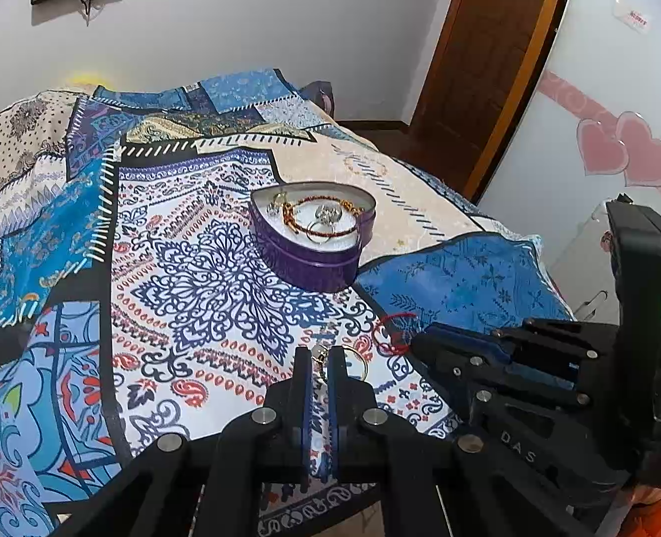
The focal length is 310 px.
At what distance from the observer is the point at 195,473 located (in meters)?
0.059

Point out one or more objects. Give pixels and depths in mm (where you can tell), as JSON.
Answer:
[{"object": "purple heart-shaped tin", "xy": [315, 252], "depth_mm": 189}, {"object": "gold ring", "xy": [354, 360]}, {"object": "beaded bracelet", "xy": [321, 217]}]

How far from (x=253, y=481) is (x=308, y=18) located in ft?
5.625

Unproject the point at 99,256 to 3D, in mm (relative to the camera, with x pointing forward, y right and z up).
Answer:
(166, -157, 10)

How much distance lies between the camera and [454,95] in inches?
65.28

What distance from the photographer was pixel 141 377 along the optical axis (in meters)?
0.115

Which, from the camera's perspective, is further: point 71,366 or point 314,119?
point 314,119

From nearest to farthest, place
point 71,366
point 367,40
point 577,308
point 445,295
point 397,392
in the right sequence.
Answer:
point 71,366 → point 397,392 → point 445,295 → point 577,308 → point 367,40

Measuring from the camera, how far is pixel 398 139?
6.624 ft

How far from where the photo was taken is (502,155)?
103.8cm

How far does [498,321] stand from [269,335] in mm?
165

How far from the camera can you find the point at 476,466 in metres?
0.055

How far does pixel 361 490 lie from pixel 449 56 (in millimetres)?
2216

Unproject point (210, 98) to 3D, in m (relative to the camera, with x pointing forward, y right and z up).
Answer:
(0.613, -0.282, 0.411)

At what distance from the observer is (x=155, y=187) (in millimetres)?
247

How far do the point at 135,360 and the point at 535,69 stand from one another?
1298 mm

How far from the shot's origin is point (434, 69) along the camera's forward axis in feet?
5.550

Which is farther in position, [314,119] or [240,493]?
[314,119]
